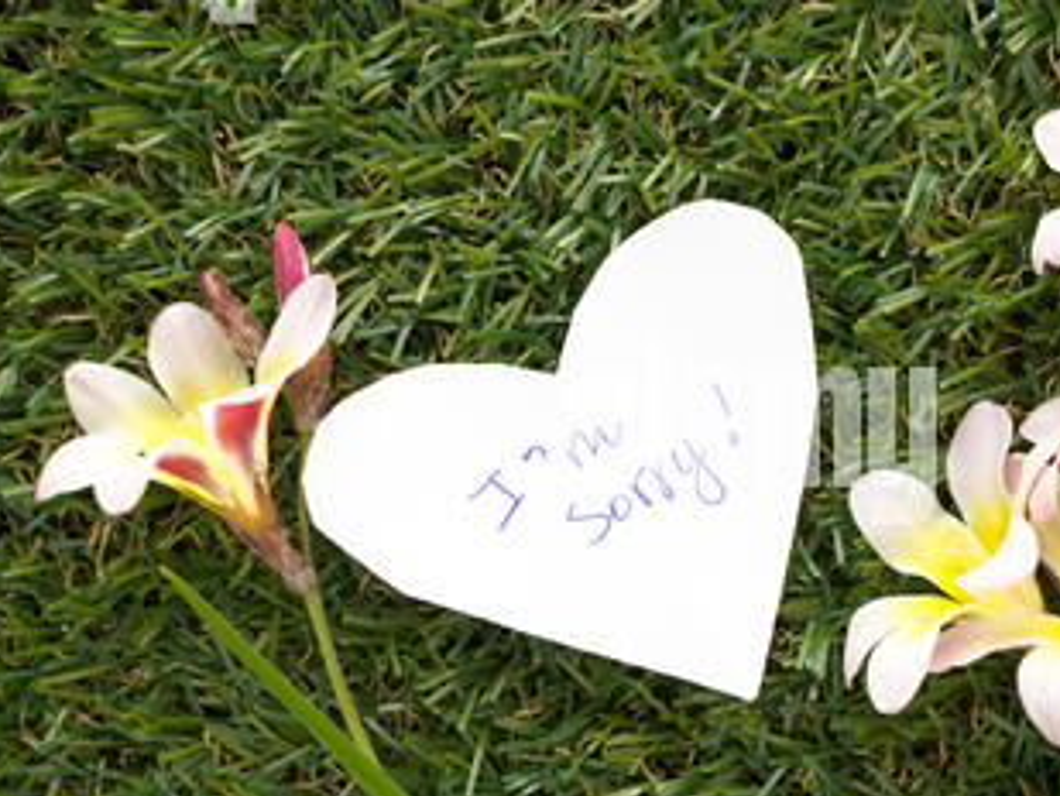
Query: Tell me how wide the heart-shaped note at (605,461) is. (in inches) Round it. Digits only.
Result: 3
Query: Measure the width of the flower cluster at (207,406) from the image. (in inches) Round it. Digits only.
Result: 2
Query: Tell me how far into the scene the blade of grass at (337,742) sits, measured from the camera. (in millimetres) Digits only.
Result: 370
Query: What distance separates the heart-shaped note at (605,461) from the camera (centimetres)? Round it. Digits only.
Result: 40
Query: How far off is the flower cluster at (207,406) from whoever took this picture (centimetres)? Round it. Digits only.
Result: 39
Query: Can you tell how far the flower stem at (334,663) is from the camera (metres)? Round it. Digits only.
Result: 0.40
